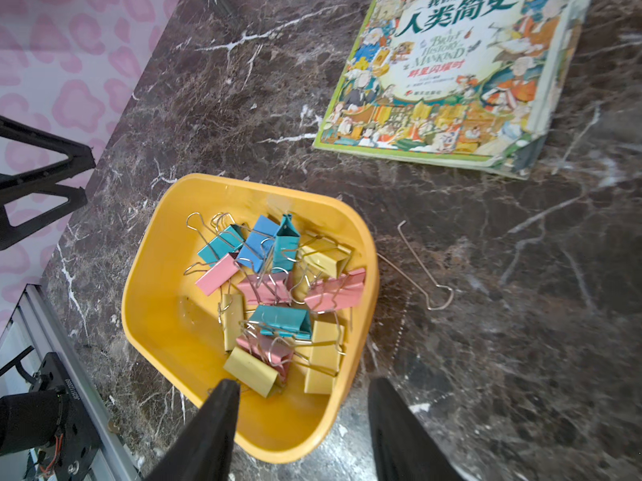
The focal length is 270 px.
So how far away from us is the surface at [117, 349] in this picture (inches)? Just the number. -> 13.5
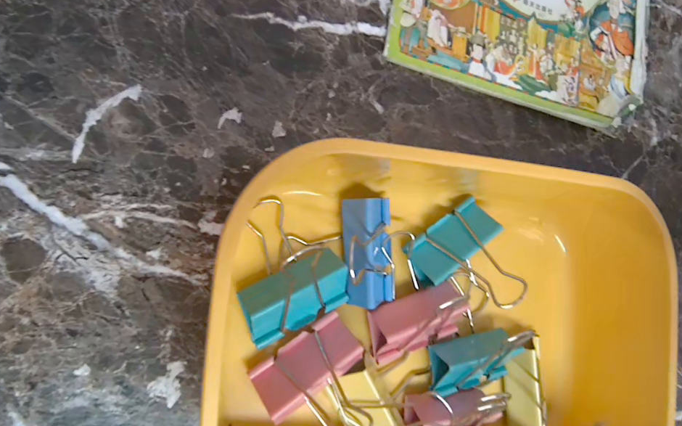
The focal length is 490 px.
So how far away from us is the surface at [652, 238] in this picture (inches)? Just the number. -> 10.4
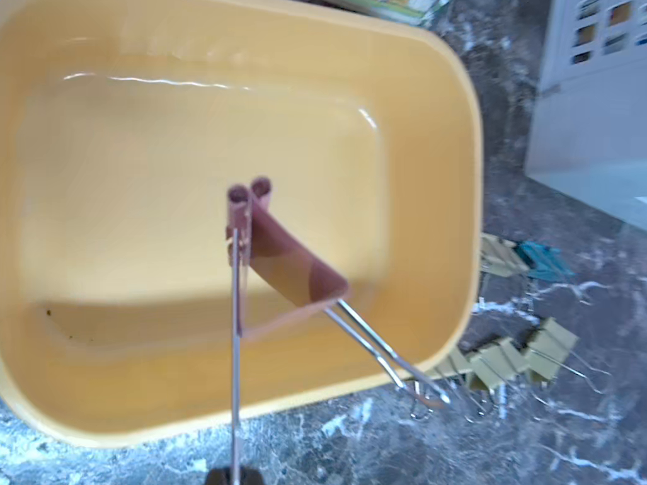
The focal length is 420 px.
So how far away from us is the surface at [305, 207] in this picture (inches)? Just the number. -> 10.4
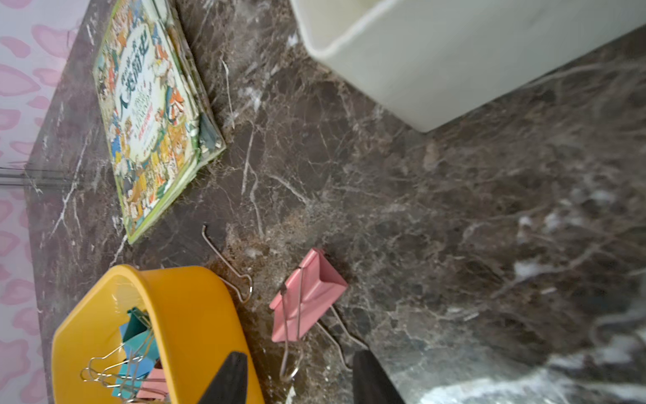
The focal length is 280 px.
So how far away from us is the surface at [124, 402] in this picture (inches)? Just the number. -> 10.8
